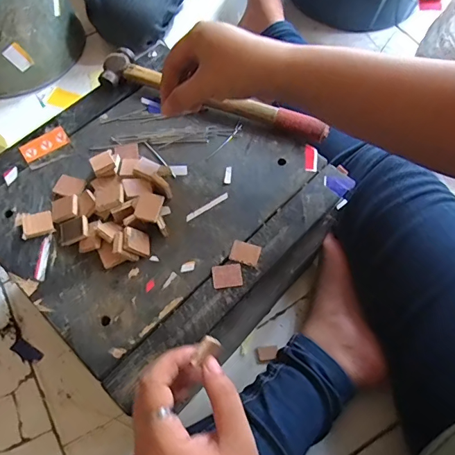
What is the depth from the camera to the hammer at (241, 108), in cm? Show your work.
Edge pixels: (103, 62), (329, 128)
Physical span across the view ≈ 23.9 cm
Span in the image = √((329 − 103)² + (128 − 62)²) = 235 px
Focal length ≈ 420 px
Depth = focal length × physical span / span in the image = 420 × 23.9 / 235 = 42.7 cm
